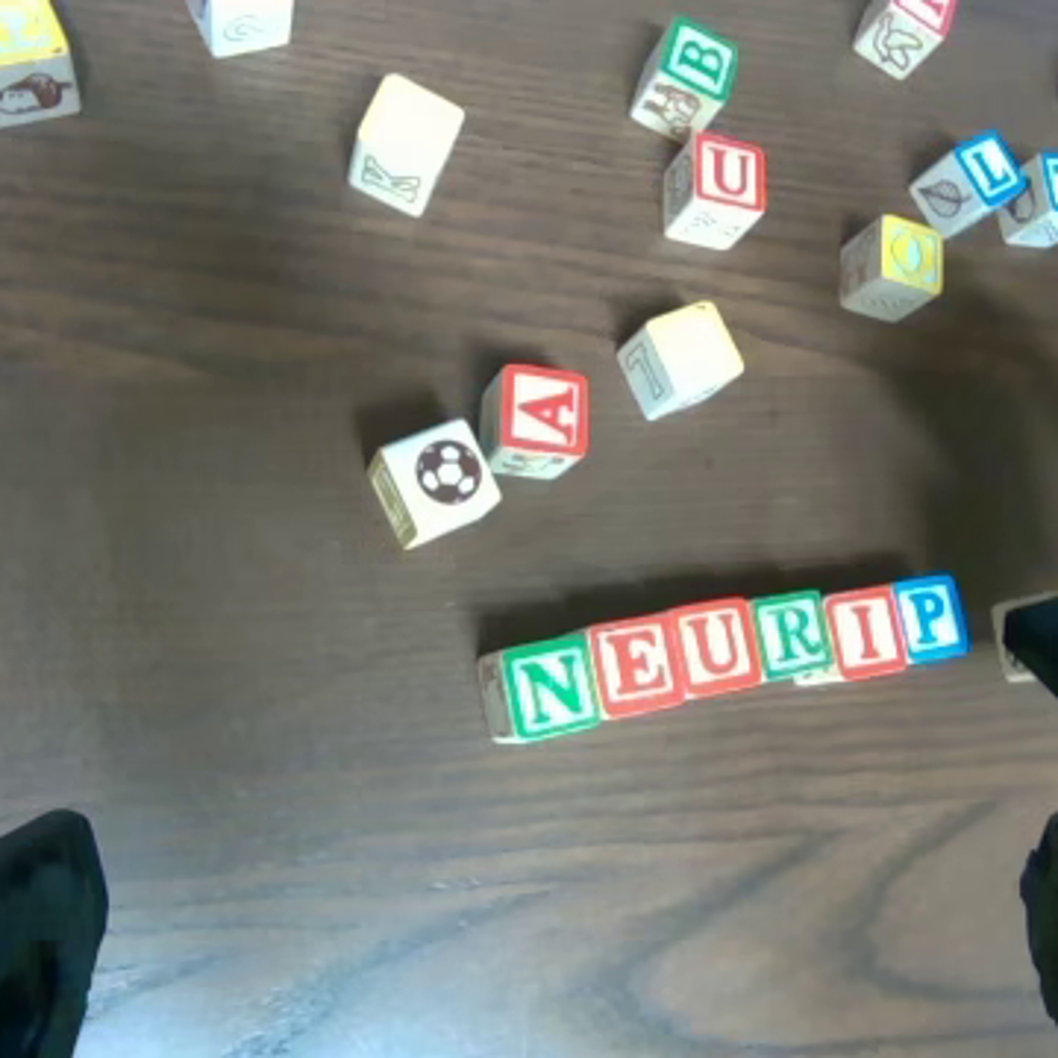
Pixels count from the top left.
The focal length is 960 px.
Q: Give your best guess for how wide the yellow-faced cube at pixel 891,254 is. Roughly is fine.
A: 4 cm
